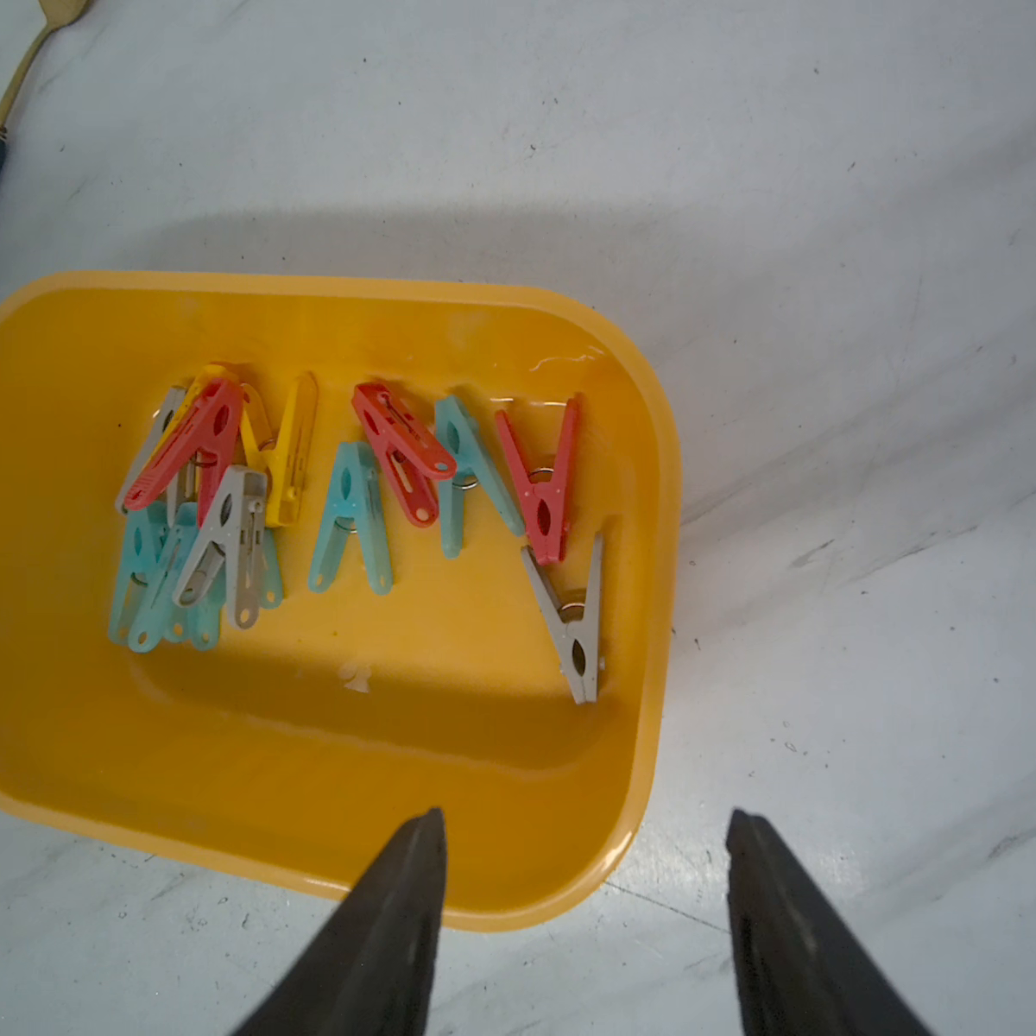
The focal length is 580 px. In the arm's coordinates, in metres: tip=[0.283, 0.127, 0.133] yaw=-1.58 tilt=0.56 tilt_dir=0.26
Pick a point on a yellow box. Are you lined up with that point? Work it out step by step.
Yellow box: pixel (253, 757)
Spot straight below the gripper: (630, 743)
Offset right in the image ≈ -0.146 m
Offset up in the image ≈ -0.023 m
Image right, in the arm's axes = (cos(yaw), sin(yaw)) = (cos(-1.58), sin(-1.58)) = (-0.009, -1.000)
Image up, in the arm's axes = (-sin(yaw), cos(yaw)) = (1.000, -0.009)
Move = offset right × image right + offset up × image up = -0.146 × (-0.009, -1.000) + (-0.023) × (1.000, -0.009) = (-0.022, 0.146) m
Goal = tip + move = (0.283, 0.127) + (-0.022, 0.146) = (0.261, 0.273) m
Length of the move = √((-0.022)² + 0.146²) = 0.148 m
Lined up (within 0.02 m)? 0.148 ≥ 0.02, so no
